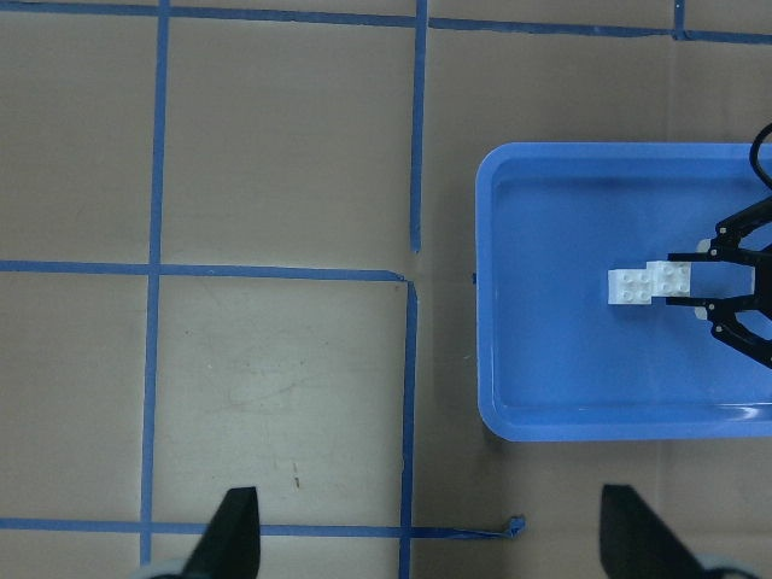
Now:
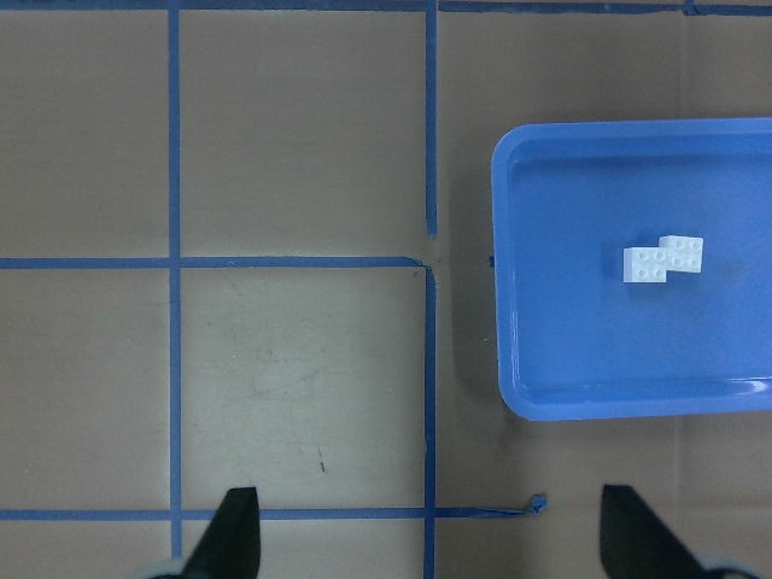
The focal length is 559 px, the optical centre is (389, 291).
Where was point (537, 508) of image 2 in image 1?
[515, 530]
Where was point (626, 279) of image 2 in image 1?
[611, 300]
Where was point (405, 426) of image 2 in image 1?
[383, 443]
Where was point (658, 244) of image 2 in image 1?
[643, 266]
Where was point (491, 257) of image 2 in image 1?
[474, 274]
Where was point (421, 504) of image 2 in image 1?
[397, 524]
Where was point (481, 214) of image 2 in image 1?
[466, 230]
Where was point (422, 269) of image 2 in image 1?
[404, 284]
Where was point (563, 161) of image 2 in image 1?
[549, 179]
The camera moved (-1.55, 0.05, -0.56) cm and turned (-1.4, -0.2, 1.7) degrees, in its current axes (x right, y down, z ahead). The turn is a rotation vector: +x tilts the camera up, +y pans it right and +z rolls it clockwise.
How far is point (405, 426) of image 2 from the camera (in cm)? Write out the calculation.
In image 1: (383, 443)
Lens distortion: small
Without the rotation = (383, 443) rotated by (1.4, 0.2, -1.7) degrees = (389, 429)
Shift in x = 389 - 405 = -16 px
Pixels from centre = 389 - 389 = 0 px
Depth = (focal length * move right - pixels from centre * move ahead) / shift = (559 * (-1.55) - 0 * (-0.56)) / (-16) = (-866.45 - 0) / (-16) = -866.45 / (-16) = 54.2 cm
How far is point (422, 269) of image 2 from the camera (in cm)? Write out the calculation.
In image 1: (404, 284)
Lens distortion: small
Without the rotation = (404, 284) rotated by (1.4, 0.2, -1.7) degrees = (406, 270)
Shift in x = 406 - 422 = -16 px
Pixels from centre = 406 - 389 = 17 px
Depth = (focal length * move right - pixels from centre * move ahead) / shift = (559 * (-1.55) - 17 * (-0.56)) / (-16) = (-866.45 - (-9.52)) / (-16) = -856.93 / (-16) = 53.6 cm
